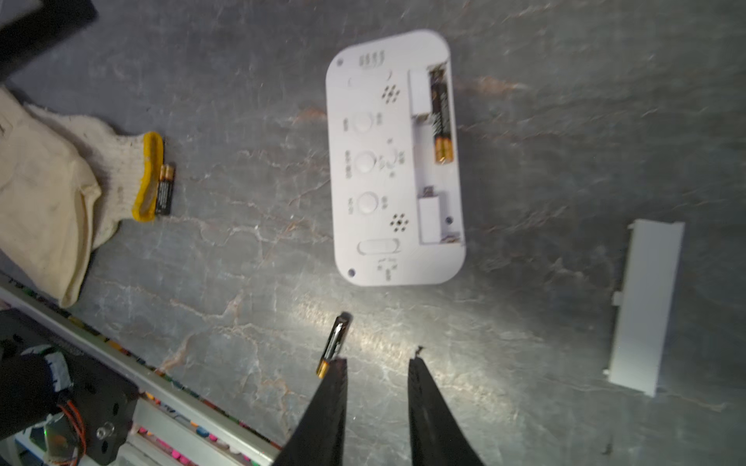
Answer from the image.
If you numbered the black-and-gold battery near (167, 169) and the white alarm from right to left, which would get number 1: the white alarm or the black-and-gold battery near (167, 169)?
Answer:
the white alarm
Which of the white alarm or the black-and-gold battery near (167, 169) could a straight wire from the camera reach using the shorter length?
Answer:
the white alarm
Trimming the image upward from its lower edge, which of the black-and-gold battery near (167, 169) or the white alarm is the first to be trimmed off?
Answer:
the white alarm
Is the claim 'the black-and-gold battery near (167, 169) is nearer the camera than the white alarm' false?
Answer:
yes
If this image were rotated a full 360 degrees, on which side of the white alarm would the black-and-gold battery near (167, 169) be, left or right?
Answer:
left
